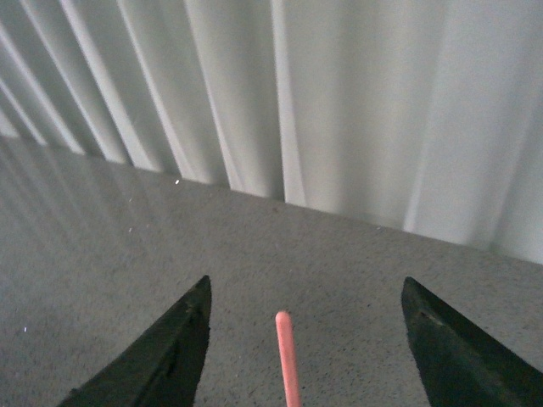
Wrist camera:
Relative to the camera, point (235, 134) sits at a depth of 53.3cm.
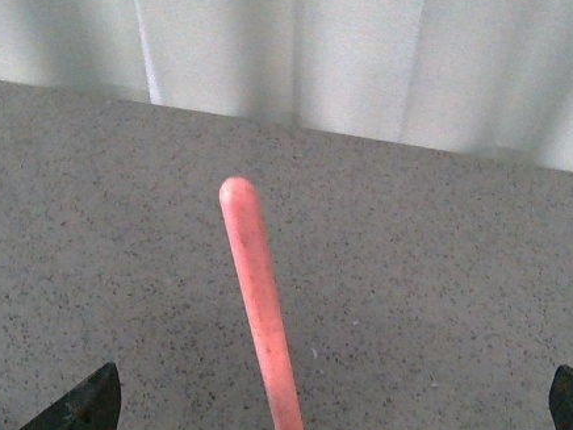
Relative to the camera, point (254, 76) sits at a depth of 43.9cm.
